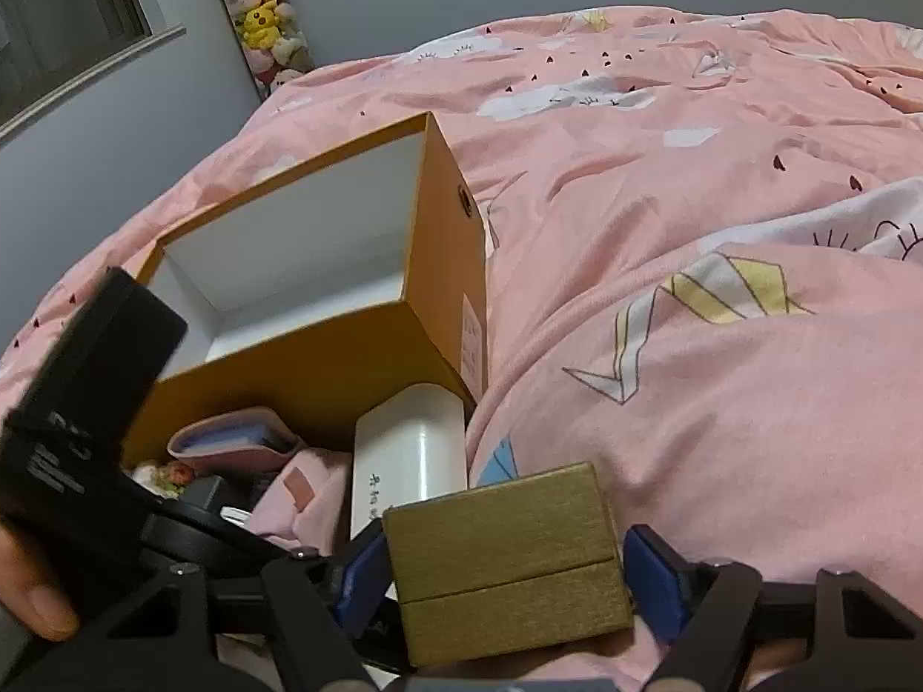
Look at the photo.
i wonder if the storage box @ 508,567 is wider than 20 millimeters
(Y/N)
Y
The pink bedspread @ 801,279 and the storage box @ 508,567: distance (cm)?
15.3
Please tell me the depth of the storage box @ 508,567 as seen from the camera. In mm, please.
121
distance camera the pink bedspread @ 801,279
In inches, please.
7.4
